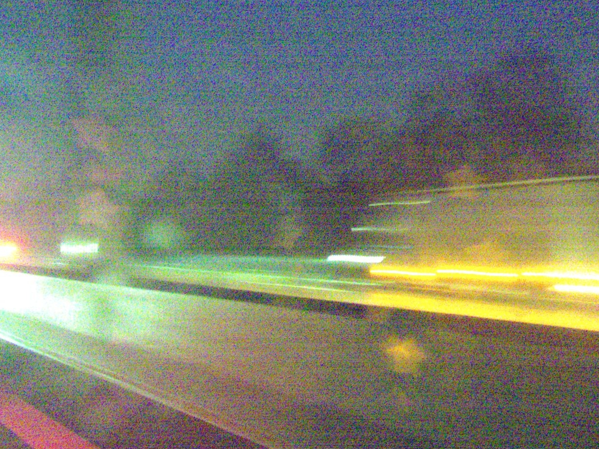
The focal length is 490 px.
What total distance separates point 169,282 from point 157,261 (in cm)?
4182

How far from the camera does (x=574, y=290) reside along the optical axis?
522 inches

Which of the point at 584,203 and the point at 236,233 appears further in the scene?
the point at 584,203

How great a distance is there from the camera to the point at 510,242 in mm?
14447

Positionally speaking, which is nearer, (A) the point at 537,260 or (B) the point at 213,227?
(B) the point at 213,227

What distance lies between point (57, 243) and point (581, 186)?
77.9m

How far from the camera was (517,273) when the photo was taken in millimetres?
14275

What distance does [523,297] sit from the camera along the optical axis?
46.3 feet

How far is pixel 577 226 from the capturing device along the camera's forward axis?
521 inches

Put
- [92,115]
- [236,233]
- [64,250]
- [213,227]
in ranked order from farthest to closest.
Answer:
[64,250] > [213,227] > [236,233] > [92,115]

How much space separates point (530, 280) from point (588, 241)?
75.1 inches

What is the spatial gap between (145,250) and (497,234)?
163 ft

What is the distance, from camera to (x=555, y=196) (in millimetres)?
13638

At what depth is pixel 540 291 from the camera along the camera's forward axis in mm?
13817

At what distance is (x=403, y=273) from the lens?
17.3 meters

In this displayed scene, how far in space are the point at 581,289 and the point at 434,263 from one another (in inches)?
182

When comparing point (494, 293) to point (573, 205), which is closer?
point (573, 205)

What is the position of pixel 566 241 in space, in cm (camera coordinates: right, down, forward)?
(752, 46, 1341)

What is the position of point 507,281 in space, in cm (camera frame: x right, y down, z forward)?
(635, 168, 1457)

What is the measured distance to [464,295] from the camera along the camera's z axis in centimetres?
1545

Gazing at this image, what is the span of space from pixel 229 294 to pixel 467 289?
7.75 meters

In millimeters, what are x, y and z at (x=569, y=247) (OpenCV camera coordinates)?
(7586, 637, 13334)

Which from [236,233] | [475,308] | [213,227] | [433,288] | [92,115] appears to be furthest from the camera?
[433,288]
